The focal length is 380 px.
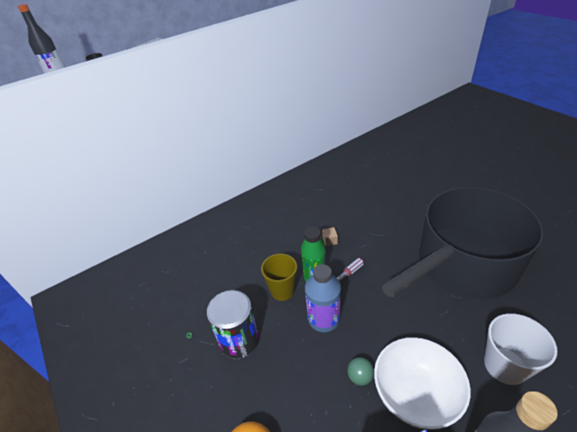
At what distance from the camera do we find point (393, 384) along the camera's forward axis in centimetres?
62.2

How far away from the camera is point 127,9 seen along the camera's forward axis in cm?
226.8

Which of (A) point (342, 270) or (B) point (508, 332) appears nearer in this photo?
(B) point (508, 332)

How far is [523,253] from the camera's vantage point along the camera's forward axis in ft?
2.495

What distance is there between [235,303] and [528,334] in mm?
474

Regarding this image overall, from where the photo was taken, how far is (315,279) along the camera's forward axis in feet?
2.078

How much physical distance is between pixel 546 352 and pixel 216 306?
0.516 metres

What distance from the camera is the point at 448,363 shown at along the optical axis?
613 millimetres

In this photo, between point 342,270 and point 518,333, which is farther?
point 342,270

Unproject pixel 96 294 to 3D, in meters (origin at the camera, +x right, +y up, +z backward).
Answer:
(-0.412, -0.169, -0.814)

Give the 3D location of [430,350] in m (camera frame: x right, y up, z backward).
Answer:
(0.233, -0.221, -0.630)

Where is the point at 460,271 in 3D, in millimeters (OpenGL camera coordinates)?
(313, -101, -699)

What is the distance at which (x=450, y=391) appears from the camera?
23.57 inches

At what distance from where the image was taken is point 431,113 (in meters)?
1.253

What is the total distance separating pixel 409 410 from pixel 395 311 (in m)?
0.180

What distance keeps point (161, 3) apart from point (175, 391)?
2.423 metres

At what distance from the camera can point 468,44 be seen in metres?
1.272

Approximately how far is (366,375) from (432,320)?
185 millimetres

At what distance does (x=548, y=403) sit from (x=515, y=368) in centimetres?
20.3

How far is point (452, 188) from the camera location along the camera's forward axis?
0.973 metres
